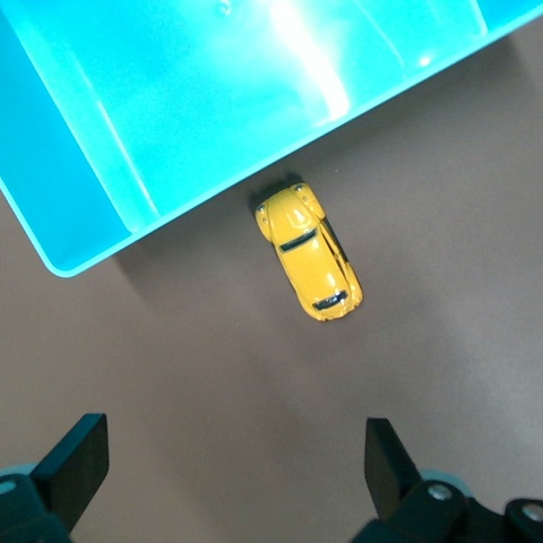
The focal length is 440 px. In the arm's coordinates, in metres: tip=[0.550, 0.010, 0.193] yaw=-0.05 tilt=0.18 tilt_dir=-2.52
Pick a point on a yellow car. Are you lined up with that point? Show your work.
Yellow car: at (292, 221)
Where the gripper would land: (286, 303)
Gap right in the image ≈ 0.008 m
Gap up in the image ≈ 0.069 m
Image right, in the arm's axes = (cos(yaw), sin(yaw)) = (cos(-0.05), sin(-0.05)) = (0.999, -0.050)
Image up, in the arm's axes = (-sin(yaw), cos(yaw)) = (0.050, 0.999)
Move = gap right * image right + gap up * image up = 0.008 * (0.999, -0.050) + 0.069 * (0.050, 0.999) = (0.011, 0.069) m
New position = tip + move = (0.550, 0.010) + (0.011, 0.069) = (0.561, 0.079) m
Distance to move = sqrt(0.011^2 + 0.069^2) = 0.070 m
Lined up (within 0.02 m)? 0.070 >= 0.02, so no
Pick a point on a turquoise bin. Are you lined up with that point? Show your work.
Turquoise bin: at (111, 113)
Where the gripper would land: (286, 303)
Gap right in the image ≈ -0.138 m
Gap up in the image ≈ 0.154 m
Image right, in the arm's axes = (cos(yaw), sin(yaw)) = (cos(-0.05), sin(-0.05)) = (0.999, -0.050)
Image up, in the arm's axes = (-sin(yaw), cos(yaw)) = (0.050, 0.999)
Move = gap right * image right + gap up * image up = -0.138 * (0.999, -0.050) + 0.154 * (0.050, 0.999) = (-0.130, 0.161) m
New position = tip + move = (0.550, 0.010) + (-0.130, 0.161) = (0.420, 0.171) m
Distance to move = sqrt((-0.130)^2 + 0.161^2) = 0.207 m
Lined up (within 0.02 m)? 0.207 >= 0.02, so no
